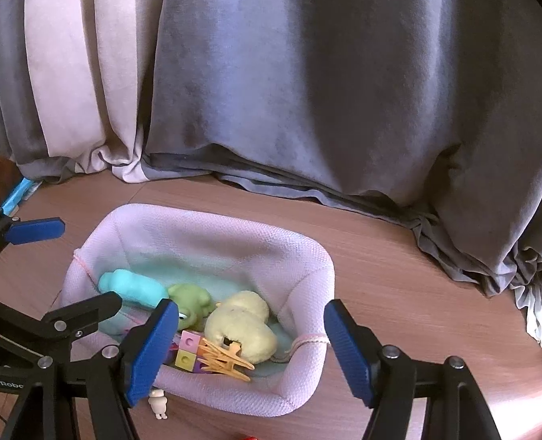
Could you tell me how far apart the surface at (x=124, y=207) and the surface at (x=61, y=172) really are? (Unit: inches)
Answer: 17 in.
Point to the small white figurine, then give the depth in inches. If something is missing from the image, reply "skip".
Answer: (x=157, y=402), 7 in
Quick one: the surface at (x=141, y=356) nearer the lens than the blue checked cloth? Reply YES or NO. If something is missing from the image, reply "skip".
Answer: skip
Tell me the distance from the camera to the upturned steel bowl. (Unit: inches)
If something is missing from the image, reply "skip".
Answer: skip
